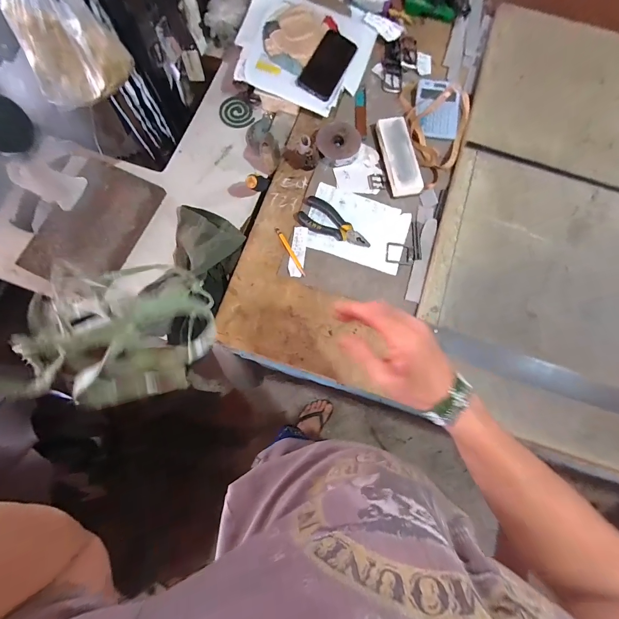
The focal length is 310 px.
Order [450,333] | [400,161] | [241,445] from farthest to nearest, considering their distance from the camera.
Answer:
[241,445] > [400,161] > [450,333]

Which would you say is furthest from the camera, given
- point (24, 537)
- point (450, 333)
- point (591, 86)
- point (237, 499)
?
point (591, 86)

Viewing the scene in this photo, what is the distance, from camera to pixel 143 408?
128.4 cm

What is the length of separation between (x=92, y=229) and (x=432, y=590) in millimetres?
785

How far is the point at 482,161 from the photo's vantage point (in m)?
0.671

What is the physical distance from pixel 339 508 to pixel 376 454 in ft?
0.472

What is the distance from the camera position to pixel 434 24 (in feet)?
2.599

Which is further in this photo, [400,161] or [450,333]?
[400,161]

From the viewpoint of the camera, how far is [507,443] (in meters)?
0.293

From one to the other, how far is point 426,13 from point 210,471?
180.1cm

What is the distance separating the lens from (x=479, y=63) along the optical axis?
30.11 inches

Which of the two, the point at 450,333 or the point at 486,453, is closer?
the point at 486,453

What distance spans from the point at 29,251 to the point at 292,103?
2.123ft

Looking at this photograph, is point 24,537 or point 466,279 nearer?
point 24,537

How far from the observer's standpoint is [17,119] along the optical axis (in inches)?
18.61

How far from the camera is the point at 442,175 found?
0.687m

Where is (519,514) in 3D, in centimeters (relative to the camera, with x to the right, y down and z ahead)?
(20.1, 19.6, 29.7)

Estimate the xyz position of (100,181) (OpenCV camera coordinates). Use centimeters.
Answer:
(-44.6, -27.3, 66.3)

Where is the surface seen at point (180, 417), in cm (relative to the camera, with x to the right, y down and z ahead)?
(-58.0, 48.5, 139.8)

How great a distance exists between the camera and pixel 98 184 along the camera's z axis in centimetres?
66.4

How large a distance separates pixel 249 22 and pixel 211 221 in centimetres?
47.7

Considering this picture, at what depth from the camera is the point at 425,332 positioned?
305mm

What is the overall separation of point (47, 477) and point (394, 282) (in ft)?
2.401
